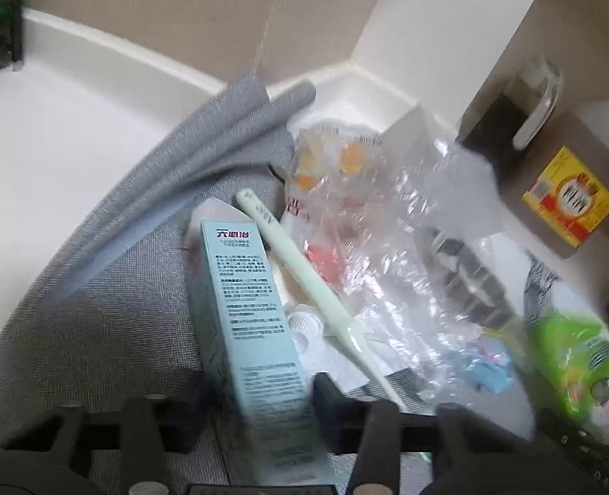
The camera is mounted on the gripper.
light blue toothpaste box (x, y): (246, 305)
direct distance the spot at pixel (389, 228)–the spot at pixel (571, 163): 349 mm
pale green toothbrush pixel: (319, 292)
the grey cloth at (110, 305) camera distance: 168 mm
